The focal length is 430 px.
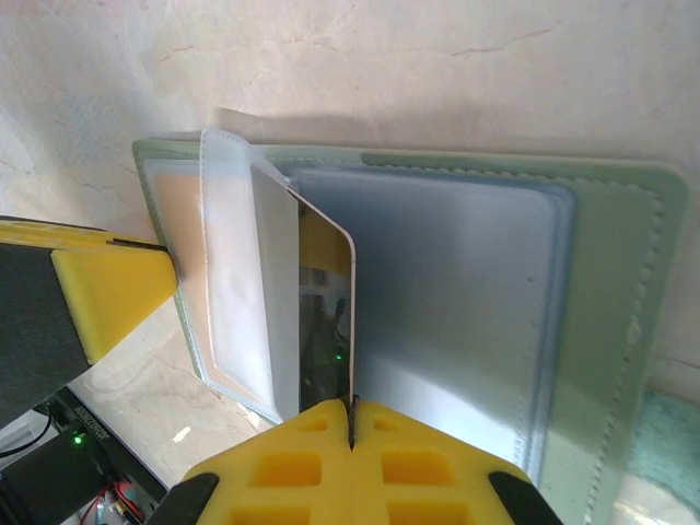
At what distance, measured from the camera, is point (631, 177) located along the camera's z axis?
68mm

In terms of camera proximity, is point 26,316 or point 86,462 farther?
point 86,462

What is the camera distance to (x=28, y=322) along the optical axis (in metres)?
0.117

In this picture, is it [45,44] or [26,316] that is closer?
[26,316]

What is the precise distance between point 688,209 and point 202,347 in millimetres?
165

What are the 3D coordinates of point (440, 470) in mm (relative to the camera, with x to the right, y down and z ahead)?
(15, 33, 69)

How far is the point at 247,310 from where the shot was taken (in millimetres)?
133

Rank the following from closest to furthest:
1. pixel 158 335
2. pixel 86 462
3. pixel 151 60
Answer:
pixel 151 60 < pixel 158 335 < pixel 86 462

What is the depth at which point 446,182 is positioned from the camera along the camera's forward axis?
0.289ft

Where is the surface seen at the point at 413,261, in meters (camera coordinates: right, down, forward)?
(0.015, 0.000, 0.096)

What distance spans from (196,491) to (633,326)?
7.4cm

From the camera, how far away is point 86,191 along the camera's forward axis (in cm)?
19.8

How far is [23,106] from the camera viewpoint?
0.203m

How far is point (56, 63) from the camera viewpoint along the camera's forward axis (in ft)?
0.551

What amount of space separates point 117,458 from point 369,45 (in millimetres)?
370

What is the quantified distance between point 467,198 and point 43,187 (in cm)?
23.7

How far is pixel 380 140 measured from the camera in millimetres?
94

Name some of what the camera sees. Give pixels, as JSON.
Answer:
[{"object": "dark glossy credit card", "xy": [326, 317]}]
